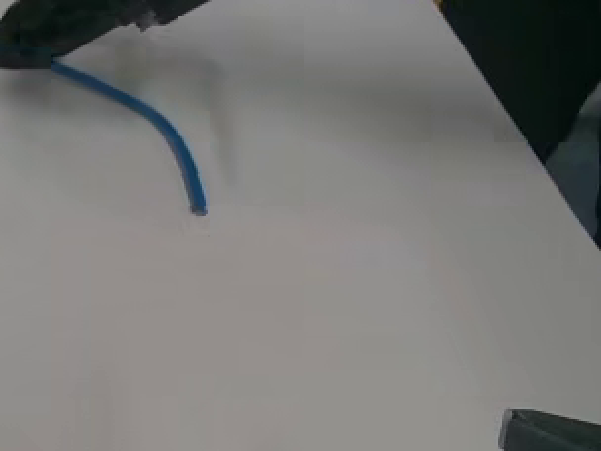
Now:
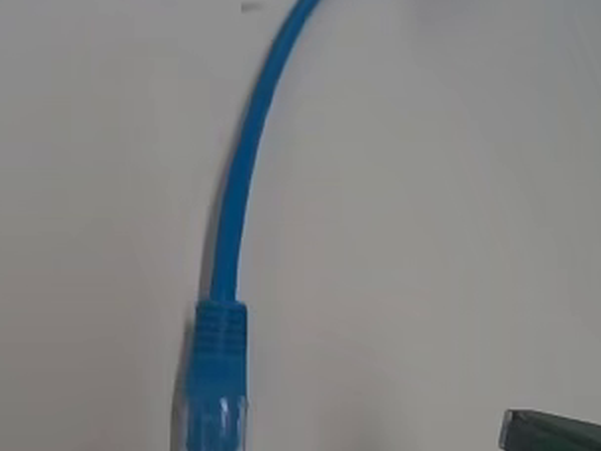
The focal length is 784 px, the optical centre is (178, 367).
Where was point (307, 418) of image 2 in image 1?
out of view
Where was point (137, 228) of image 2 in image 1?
out of view
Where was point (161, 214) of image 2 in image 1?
out of view
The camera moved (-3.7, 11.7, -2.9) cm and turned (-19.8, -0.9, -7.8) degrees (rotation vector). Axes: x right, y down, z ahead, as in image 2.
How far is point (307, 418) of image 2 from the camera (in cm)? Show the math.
Match in image 1: out of view, so can't triangulate
Depth ≈ 14.6 cm
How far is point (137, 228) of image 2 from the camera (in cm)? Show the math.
Match in image 1: out of view, so can't triangulate
Depth ≈ 16.5 cm
